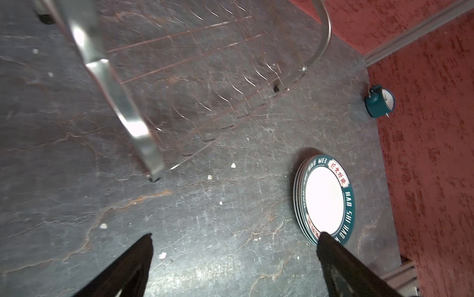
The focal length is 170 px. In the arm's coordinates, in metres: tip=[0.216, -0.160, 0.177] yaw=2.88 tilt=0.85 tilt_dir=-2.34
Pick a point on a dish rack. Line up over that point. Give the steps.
Dish rack: at (203, 59)
Where the gripper would land: (176, 213)
Error right in the picture ≈ 0.029 m
Error up in the picture ≈ 0.252 m
Picture right, in the arm's axes = (cos(yaw), sin(yaw)) = (cos(2.88), sin(2.88)) = (-0.966, 0.259)
Picture up, in the arm's axes = (-sin(yaw), cos(yaw)) = (-0.259, -0.966)
Move = error right * picture right + error up * picture up = 0.029 * (-0.966, 0.259) + 0.252 * (-0.259, -0.966) = (-0.093, -0.236) m
Target = tip + move = (0.216, -0.160) + (-0.093, -0.236) = (0.123, -0.396) m
Distance to move = sqrt((-0.093)^2 + (-0.236)^2) = 0.254 m
Lined up to begin with (within 0.02 m)? 0.254 >= 0.02, so no
